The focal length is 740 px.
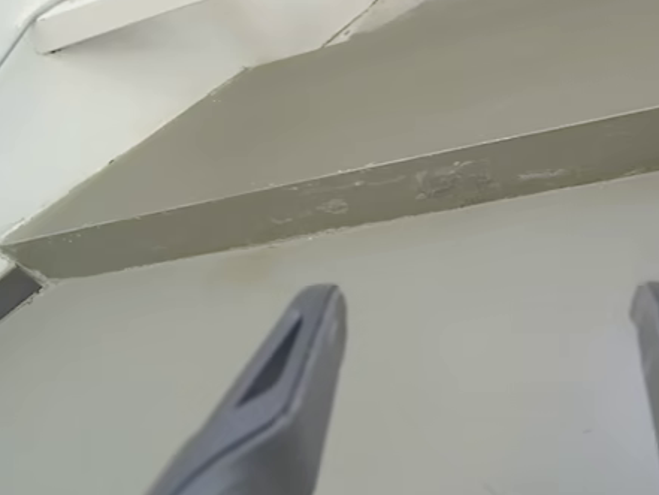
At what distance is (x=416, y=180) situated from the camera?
27.58 inches

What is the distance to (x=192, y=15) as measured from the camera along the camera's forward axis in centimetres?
91.9

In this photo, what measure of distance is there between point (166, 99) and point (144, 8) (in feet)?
0.57

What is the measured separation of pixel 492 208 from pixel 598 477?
29.0 cm

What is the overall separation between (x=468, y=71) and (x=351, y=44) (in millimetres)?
195

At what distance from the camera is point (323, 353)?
3.77 inches

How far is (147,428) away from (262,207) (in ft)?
0.79

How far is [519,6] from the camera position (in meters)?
0.77

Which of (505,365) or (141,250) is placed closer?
(505,365)

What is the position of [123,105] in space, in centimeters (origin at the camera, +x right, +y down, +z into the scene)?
(-24.2, -17.0, 93.8)

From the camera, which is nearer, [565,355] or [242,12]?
[565,355]

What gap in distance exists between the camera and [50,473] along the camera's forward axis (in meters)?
0.76

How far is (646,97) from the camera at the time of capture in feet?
1.91

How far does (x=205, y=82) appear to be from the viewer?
967mm

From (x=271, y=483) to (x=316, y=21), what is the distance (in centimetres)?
92.7

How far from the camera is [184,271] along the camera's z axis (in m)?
0.87

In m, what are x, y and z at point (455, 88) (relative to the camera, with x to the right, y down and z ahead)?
(0.127, -0.158, 0.724)

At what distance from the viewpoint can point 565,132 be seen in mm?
613

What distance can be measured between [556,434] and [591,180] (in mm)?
249

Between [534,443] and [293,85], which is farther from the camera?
[293,85]

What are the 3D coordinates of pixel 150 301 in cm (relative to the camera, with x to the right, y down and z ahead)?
(-19.3, 6.1, 86.3)
